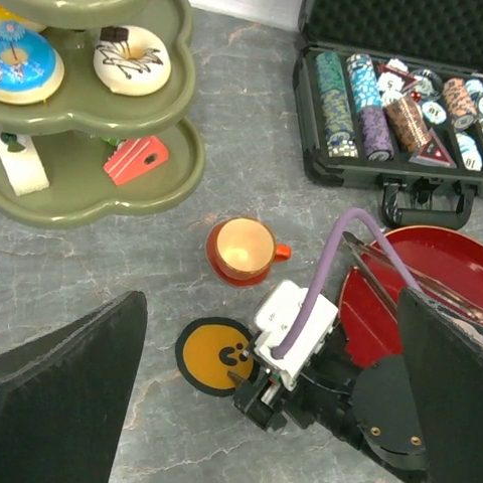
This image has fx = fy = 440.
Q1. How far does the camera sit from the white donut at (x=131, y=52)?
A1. 40.0 centimeters

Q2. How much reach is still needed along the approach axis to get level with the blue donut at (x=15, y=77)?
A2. 24.8 centimeters

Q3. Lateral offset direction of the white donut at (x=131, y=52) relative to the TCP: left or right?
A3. Left

